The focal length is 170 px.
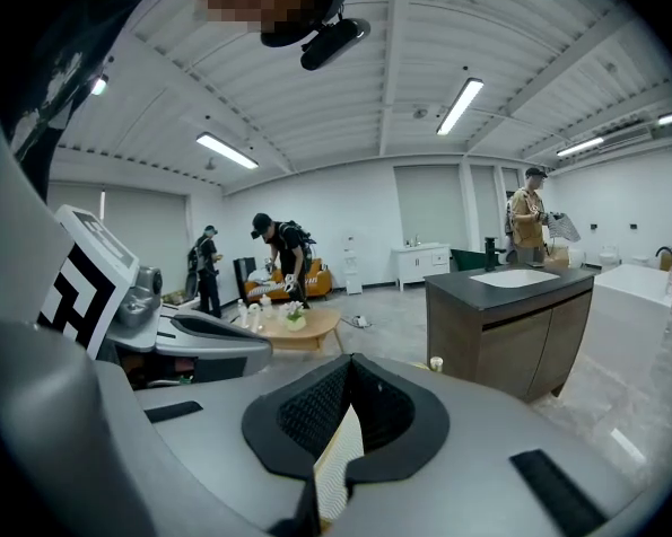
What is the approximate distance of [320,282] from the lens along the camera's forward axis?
3.188 metres

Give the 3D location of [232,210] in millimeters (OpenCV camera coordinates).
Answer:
(-2531, -1412, 3773)

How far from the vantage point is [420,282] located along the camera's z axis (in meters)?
3.190

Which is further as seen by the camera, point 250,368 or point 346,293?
point 346,293

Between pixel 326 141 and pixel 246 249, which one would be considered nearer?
pixel 326 141

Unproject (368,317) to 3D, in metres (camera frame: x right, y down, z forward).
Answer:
(0.420, 0.637, 2.133)

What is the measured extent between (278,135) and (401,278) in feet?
10.278

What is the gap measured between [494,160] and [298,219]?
461.0 centimetres

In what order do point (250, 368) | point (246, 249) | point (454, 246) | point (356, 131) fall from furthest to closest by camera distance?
point (246, 249), point (454, 246), point (356, 131), point (250, 368)

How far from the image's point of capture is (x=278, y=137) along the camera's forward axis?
2308 mm

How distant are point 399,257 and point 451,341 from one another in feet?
7.970

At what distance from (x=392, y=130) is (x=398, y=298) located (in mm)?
2842

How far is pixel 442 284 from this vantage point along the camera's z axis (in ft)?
2.144

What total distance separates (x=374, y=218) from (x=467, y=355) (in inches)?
122.98

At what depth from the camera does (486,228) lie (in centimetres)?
292.0

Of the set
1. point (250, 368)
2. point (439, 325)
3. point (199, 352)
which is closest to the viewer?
point (199, 352)

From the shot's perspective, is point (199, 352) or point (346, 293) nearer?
point (199, 352)

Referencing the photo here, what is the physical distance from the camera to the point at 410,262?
9.280 ft

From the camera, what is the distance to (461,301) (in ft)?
1.558

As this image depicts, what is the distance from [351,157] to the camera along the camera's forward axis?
9.840ft

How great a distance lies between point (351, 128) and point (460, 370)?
3.175 meters

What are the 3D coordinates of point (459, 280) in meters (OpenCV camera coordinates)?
(0.552, 0.051, 0.659)

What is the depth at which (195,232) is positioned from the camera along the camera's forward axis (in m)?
3.045
